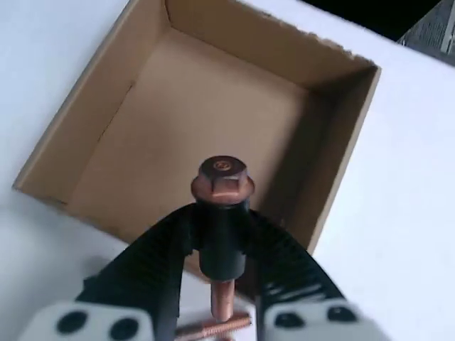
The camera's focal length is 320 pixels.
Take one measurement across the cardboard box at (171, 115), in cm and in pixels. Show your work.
Real span ≈ 15.9 cm
Endpoints: (81, 74), (337, 191)
Span in pixels = √((337 - 81)² + (191 - 74)²) = 281 px
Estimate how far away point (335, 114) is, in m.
0.228
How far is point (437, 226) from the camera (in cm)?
22.7
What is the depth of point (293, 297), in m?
0.084
